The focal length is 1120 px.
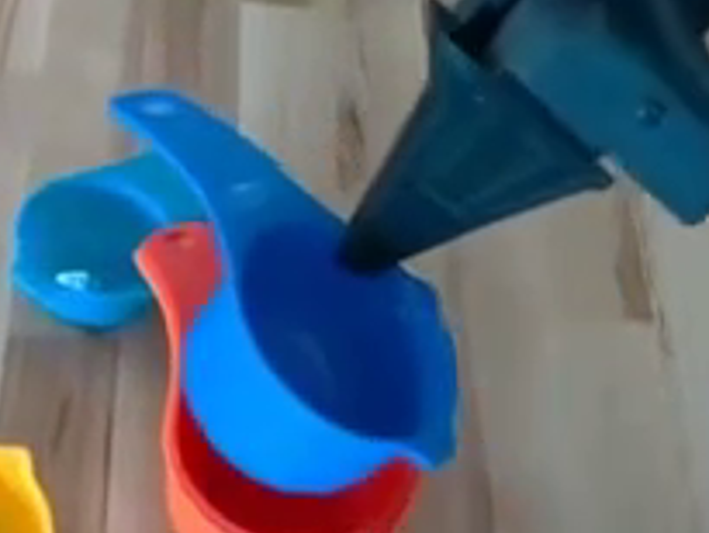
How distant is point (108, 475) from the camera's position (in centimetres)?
39.9

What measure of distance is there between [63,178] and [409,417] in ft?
0.63

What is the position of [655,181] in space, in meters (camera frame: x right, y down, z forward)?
(0.062, -0.017, 0.248)

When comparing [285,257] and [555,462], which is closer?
[285,257]

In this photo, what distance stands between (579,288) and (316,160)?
0.13 metres

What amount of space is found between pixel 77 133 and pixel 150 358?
118 millimetres

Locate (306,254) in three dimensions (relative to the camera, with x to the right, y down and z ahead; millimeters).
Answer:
(-15, -3, 335)

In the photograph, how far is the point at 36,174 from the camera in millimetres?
472

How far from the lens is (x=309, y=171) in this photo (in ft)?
1.65

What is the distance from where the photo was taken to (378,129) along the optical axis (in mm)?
526

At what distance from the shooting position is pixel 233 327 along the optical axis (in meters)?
0.30

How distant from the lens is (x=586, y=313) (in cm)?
48.7

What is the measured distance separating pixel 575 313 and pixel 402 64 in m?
0.15

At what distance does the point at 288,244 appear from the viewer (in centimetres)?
33.1

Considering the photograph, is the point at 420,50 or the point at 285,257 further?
the point at 420,50

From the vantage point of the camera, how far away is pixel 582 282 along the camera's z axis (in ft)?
1.63

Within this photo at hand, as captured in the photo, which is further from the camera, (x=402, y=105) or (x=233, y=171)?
(x=402, y=105)

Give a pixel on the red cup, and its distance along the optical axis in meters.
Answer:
[278,513], 0.347 meters
